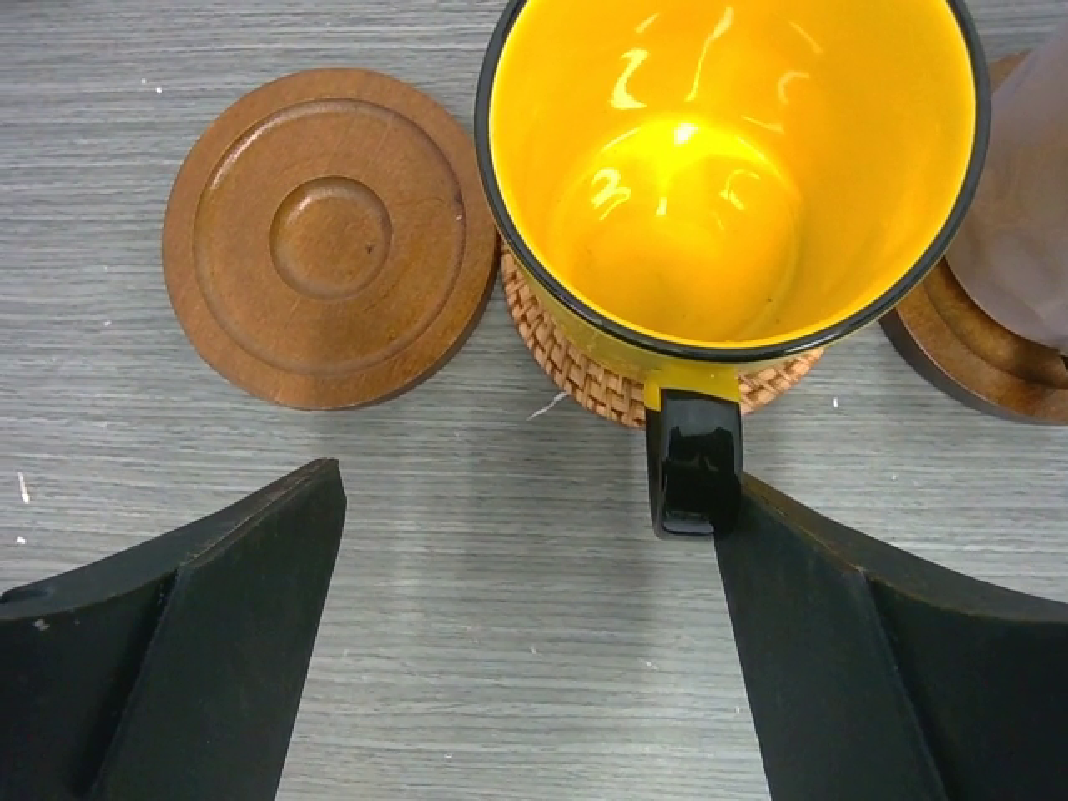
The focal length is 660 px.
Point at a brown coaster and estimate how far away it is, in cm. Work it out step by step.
Location: (331, 234)
Edge pixels: (283, 79), (369, 403)
Apparent size = sqrt((369 - 283)^2 + (403 - 79)^2) = 335 px
Actual size: about 10.9 cm
Depth = focal length * actual size / apparent size = 660 * 10.9 / 335 = 21.5 cm
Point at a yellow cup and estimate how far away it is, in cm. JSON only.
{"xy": [725, 179], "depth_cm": 18.0}
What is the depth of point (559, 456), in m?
0.20
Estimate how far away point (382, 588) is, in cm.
20.7
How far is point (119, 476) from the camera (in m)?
0.22
